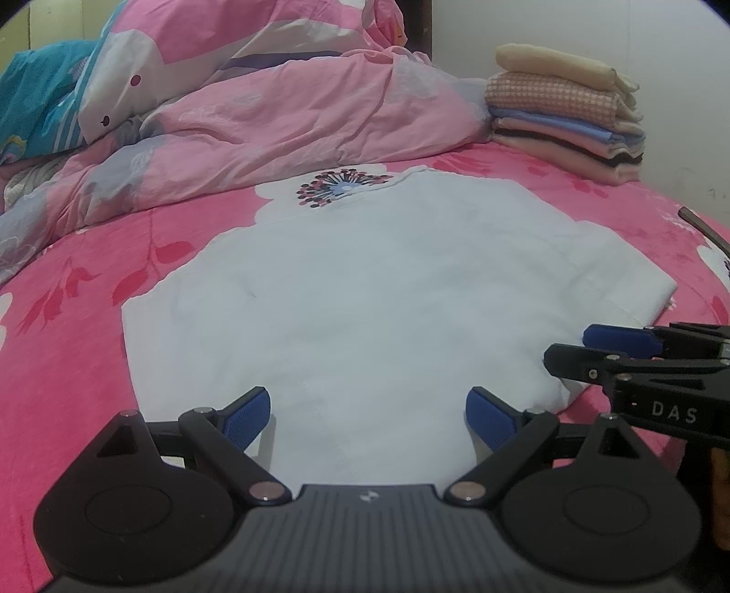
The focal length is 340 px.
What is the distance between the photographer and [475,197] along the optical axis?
0.320 m

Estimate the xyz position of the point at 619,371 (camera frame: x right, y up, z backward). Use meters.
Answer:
(0.115, -0.027, -0.123)

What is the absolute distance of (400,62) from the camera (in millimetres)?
513

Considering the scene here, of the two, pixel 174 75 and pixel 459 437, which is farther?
pixel 174 75

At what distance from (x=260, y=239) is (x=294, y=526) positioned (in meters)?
0.261

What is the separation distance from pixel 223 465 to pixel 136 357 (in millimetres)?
182

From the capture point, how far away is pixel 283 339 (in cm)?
20.1

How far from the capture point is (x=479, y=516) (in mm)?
52

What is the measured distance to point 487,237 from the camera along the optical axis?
26.9 cm

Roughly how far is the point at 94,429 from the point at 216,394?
0.100 metres

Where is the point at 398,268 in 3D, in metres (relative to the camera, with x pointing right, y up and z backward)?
(0.023, 0.032, -0.248)

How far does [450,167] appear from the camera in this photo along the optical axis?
48.8cm

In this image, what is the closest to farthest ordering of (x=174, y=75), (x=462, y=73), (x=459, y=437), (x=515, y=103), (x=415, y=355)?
(x=459, y=437) < (x=415, y=355) < (x=174, y=75) < (x=515, y=103) < (x=462, y=73)

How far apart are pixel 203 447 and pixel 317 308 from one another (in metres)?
0.151

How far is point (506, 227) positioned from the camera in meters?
0.280

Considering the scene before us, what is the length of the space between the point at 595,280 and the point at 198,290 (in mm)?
314

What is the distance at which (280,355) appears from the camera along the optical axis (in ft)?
0.632

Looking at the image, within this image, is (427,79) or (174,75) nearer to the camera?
(174,75)

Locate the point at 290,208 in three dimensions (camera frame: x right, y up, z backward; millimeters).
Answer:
(-93, 125, -391)

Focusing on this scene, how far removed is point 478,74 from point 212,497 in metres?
1.988

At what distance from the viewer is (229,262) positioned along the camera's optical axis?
0.847 ft

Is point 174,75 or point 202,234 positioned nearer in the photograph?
point 202,234

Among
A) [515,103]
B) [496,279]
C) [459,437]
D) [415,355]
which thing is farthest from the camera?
[515,103]
